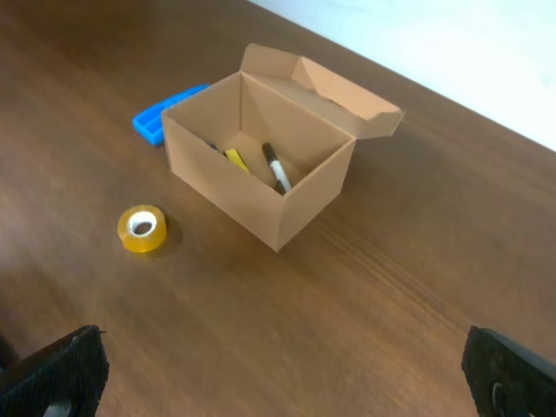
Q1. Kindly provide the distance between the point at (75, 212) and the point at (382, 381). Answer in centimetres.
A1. The distance is about 40.4 cm.

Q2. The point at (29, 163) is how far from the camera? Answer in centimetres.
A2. The point at (29, 163) sits about 51.6 cm away.

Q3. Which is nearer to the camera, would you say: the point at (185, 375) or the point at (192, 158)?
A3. the point at (185, 375)

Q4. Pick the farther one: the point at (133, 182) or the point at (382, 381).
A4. It would be the point at (133, 182).

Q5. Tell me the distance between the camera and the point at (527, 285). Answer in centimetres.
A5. It's about 45.0 cm away.

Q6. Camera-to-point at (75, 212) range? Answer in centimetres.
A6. Around 47.0 cm.

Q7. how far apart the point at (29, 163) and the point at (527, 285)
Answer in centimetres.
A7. I get 66.6 cm.

